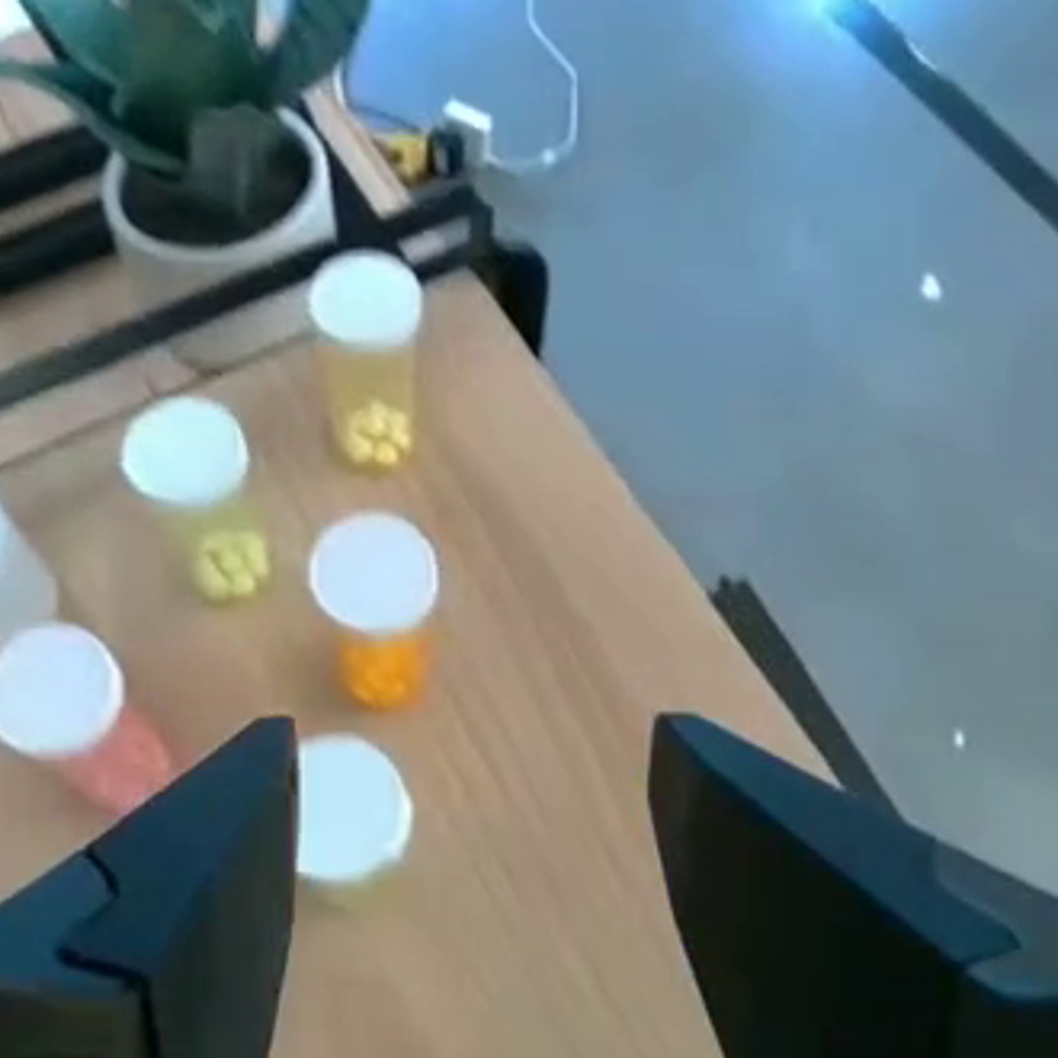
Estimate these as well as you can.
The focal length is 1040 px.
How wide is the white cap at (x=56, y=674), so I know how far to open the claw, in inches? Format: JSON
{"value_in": 1.0}
